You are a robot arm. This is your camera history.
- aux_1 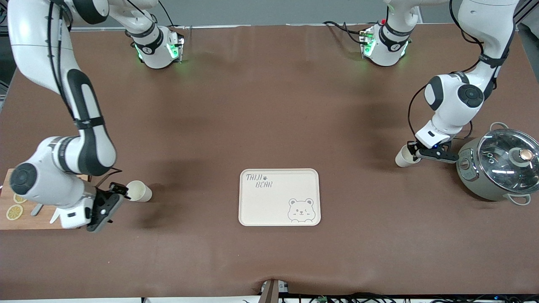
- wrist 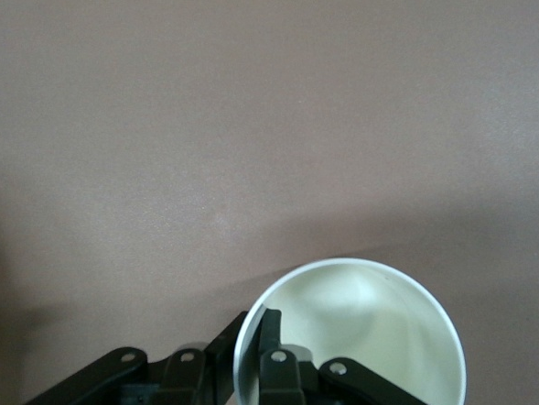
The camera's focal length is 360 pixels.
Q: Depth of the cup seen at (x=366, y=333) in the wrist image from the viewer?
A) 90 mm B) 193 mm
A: B)
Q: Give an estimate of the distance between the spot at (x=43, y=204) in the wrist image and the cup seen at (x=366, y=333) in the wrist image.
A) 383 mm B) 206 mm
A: B)
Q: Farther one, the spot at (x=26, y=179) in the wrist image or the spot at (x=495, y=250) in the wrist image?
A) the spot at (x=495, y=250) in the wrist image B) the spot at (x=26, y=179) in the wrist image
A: B)
